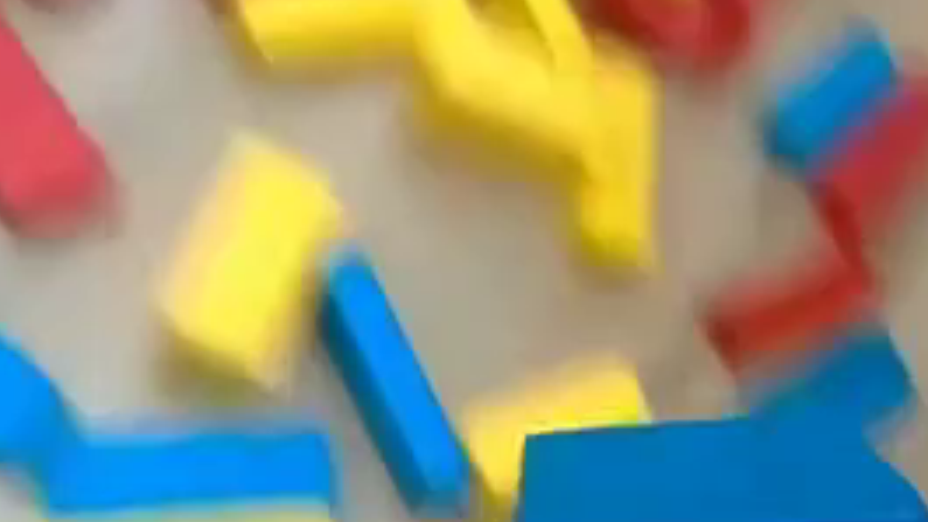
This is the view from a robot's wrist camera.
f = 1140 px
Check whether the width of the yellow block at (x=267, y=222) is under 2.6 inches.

Yes

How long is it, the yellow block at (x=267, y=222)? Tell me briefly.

Roughly 2.6 inches.

